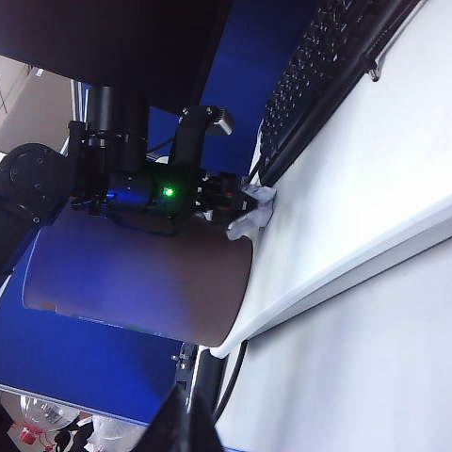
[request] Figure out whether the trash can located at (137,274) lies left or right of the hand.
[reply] Left
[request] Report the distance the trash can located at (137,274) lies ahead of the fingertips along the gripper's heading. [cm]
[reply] 34.1 centimeters
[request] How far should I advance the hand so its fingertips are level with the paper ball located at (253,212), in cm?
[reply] 39.5 centimeters
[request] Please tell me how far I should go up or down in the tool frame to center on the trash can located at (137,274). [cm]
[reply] 23.6 centimeters down
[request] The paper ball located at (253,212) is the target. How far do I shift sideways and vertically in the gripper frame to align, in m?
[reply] 0.035 meters right, then 0.180 meters down
